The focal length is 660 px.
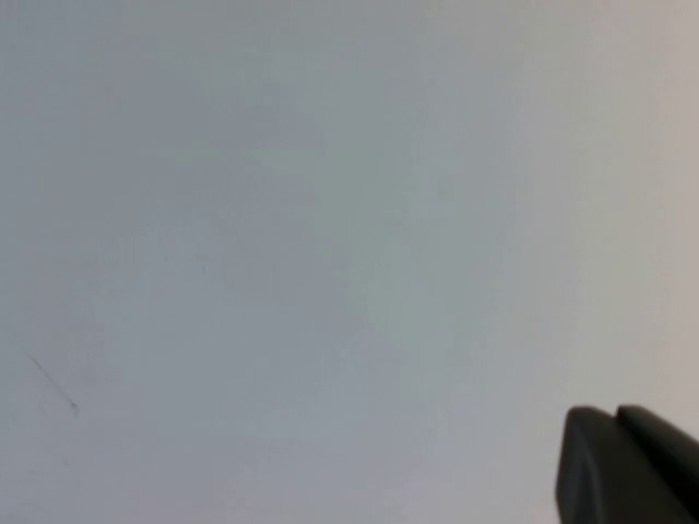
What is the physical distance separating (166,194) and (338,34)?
4.14 inches

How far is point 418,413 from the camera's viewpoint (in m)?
0.333

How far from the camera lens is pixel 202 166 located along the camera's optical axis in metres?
0.297

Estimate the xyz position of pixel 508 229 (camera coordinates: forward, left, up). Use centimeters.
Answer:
(32.3, -7.8, 2.3)

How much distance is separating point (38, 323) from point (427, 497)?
20.7cm

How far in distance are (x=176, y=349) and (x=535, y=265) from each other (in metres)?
0.178

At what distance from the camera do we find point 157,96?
11.45 inches

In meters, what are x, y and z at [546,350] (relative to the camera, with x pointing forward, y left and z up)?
(0.337, -0.101, -0.038)

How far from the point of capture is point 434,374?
1.085ft

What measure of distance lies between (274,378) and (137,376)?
64 millimetres

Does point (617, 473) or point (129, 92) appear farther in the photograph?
point (129, 92)

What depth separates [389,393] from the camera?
329 millimetres

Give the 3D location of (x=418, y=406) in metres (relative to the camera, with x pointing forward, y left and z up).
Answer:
(0.333, -0.036, -0.066)

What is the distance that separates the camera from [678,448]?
0.097m

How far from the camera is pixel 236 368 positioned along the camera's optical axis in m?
0.316

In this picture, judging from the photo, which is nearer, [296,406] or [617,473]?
[617,473]

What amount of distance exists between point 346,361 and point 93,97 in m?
0.165

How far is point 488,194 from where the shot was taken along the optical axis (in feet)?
1.045

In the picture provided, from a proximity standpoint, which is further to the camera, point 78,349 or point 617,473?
point 78,349

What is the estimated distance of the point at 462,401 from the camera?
33.6cm

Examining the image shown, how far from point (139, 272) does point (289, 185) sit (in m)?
0.079
